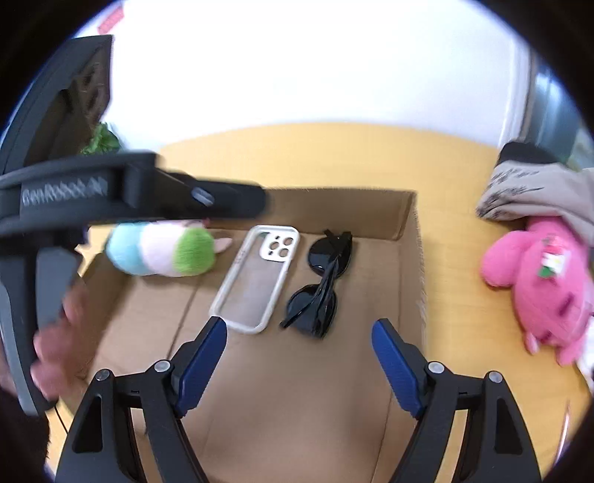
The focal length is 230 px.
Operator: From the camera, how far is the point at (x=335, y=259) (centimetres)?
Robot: The depth of the point at (x=335, y=259) is 25.7 cm.
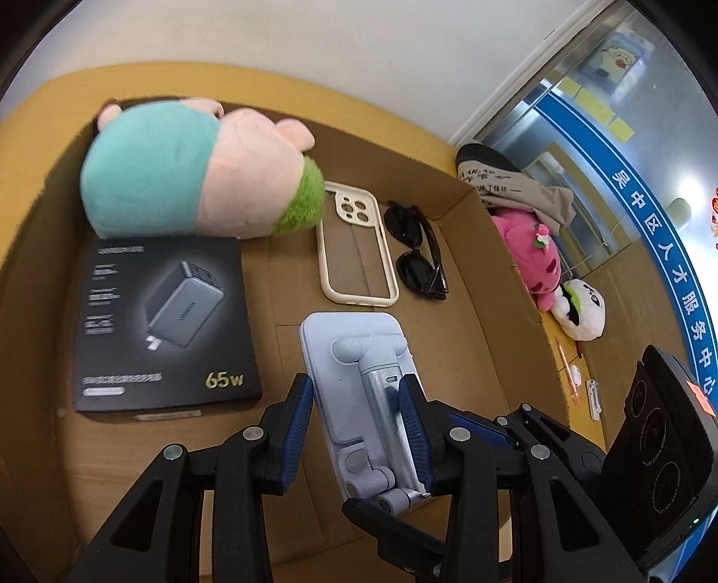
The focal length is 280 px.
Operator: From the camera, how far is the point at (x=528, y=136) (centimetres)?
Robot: The depth of the point at (x=528, y=136) is 67.1 cm.
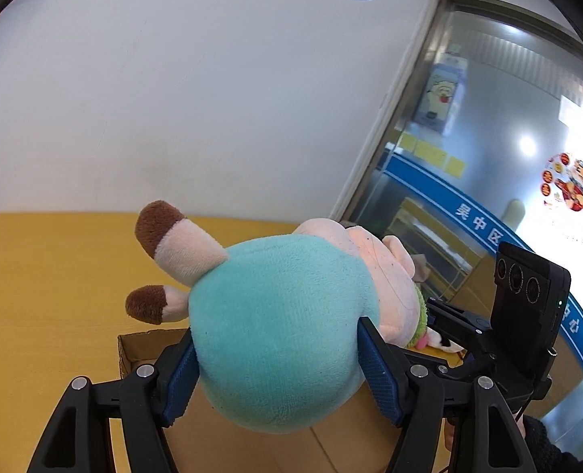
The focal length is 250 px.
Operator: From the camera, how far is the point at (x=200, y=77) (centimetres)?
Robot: The depth of the point at (x=200, y=77) is 51.7 cm.
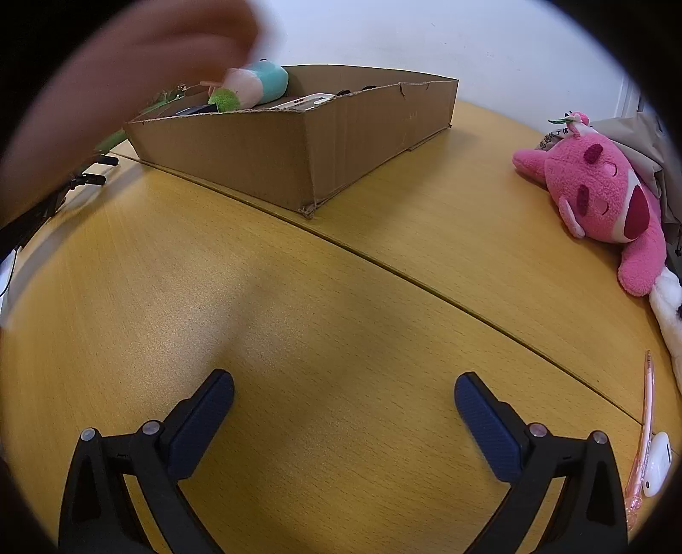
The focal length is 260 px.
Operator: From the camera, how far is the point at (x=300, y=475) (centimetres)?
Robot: The depth of the point at (x=300, y=475) is 8.9 cm.
